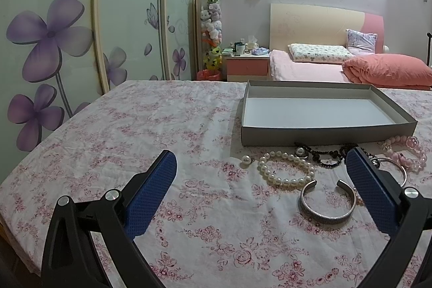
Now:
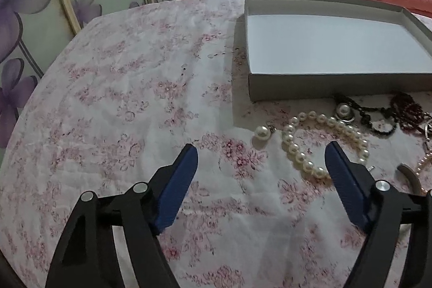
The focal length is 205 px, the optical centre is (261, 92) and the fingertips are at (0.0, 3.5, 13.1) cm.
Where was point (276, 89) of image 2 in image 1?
[257, 138]
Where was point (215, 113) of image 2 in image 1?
[219, 150]
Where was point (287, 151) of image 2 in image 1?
[260, 170]
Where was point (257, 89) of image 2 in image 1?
[245, 136]
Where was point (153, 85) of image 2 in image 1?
[180, 132]
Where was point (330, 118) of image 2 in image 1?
[290, 155]
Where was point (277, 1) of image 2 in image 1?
[272, 88]
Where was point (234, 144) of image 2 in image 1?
[228, 165]
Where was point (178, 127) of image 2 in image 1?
[195, 154]
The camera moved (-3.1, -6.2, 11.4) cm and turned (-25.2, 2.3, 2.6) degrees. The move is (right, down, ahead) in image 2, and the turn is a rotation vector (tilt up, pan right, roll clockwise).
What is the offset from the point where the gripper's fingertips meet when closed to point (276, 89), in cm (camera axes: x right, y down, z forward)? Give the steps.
Match in image 1: (257, 138)
Lens distortion: small
Corrected for the turn = (257, 138) rotated by (25.2, -2.3, -2.6) degrees = (249, 47)
Shift in y = 47 - 89 = -42 px
Pixels from centre = 47 - 92 = -45 px
Depth = (focal length * move down - pixels from centre * move ahead) / shift = (205 * (-6.2) - (-45) * 11.4) / (-42) = (-1271 - (-513)) / (-42) = -758 / (-42) = 18.0 cm
Right of the camera = (x - centre x) * depth / focal length = (276 - 261) * 18.0 / 205 = 1.3 cm
Down from the camera = (y - centre y) * depth / focal length = (89 - 92) * 18.0 / 205 = -0.3 cm
From the fingertips = (right, down, depth) - fingertips = (1.3, -0.3, 18.0) - (0.0, 3.5, 13.1) = (1.3, -3.8, 4.9) cm
Between the fingers? no
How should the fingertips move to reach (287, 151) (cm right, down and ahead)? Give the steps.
Match in image 1: (260, 170)
Lens distortion: small
Corrected for the turn = (260, 170) rotated by (25.2, -2.3, -2.6) degrees = (253, 77)
Shift in y = 77 - 151 = -74 px
Pixels from centre = 77 - 92 = -15 px
Depth = (focal length * move down - pixels from centre * move ahead) / shift = (205 * (-6.2) - (-15) * 11.4) / (-74) = (-1271 - (-171)) / (-74) = -1100 / (-74) = 14.9 cm
Right of the camera ~ 2.0 cm
Down from the camera ~ 4.5 cm
From the fingertips = (right, down, depth) - fingertips = (2.0, 4.5, 14.9) - (0.0, 3.5, 13.1) = (2.0, 1.0, 1.8) cm
Between the fingers? maybe
